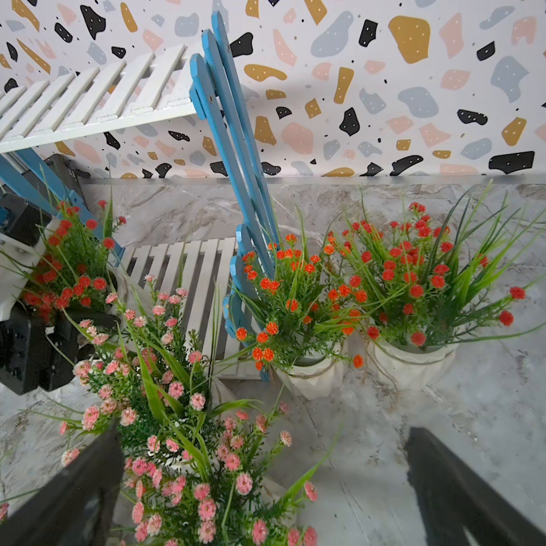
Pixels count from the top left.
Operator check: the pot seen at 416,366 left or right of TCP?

right

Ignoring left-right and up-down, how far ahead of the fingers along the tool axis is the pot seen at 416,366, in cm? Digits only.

15.9

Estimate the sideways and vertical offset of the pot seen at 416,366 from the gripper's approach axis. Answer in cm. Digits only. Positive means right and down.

[14.0, 11.6]

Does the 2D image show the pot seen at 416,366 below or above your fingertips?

above

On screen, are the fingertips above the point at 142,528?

yes

